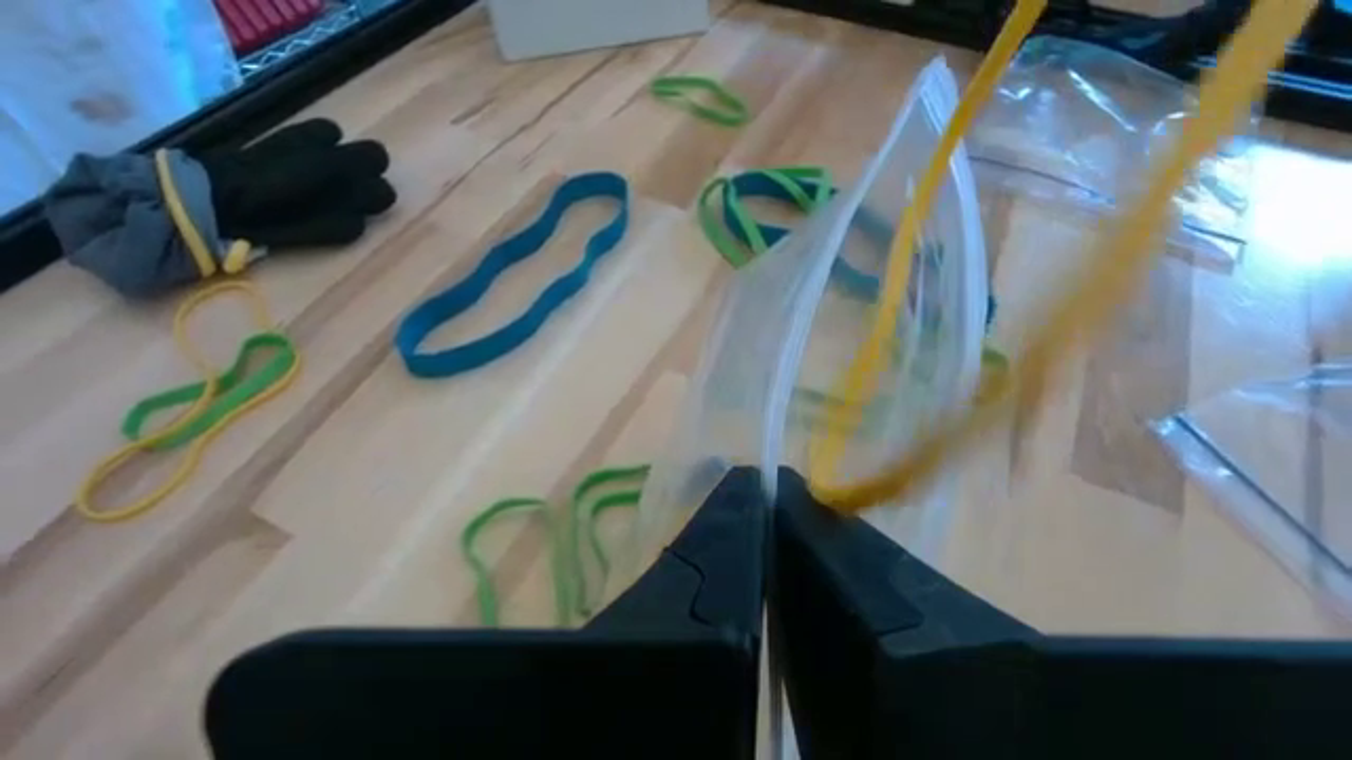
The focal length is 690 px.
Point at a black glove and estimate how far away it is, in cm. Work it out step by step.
Location: (298, 186)
Edge pixels: (216, 209), (388, 166)
Apparent span = √((388 - 216)² + (209 - 166)²) = 177 px
True span ≈ 8.8 cm
Depth = focal length × true span / apparent span = 690 × 8.8 / 177 = 34.3 cm
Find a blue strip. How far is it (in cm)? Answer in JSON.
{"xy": [444, 307], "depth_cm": 32.8}
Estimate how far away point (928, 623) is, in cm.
6.0
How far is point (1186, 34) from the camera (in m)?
0.452
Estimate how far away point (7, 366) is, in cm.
31.1
